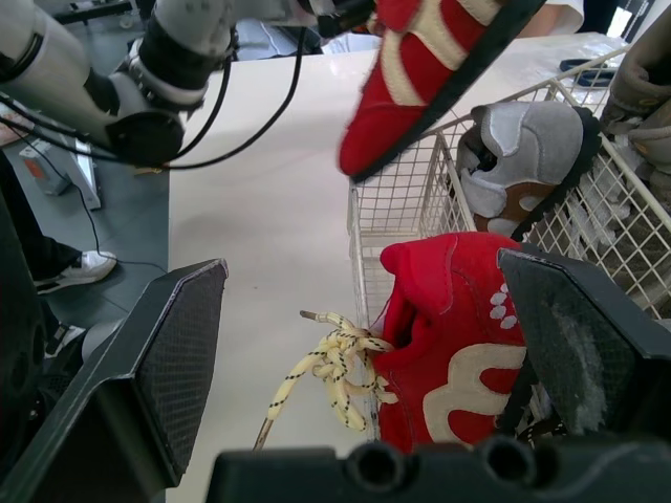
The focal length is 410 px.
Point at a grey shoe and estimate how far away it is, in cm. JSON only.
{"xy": [525, 152], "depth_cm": 22.3}
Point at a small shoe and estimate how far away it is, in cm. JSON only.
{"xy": [91, 266], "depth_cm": 129.9}
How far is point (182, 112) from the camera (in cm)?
35.9
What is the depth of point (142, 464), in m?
0.065
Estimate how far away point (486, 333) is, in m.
0.147
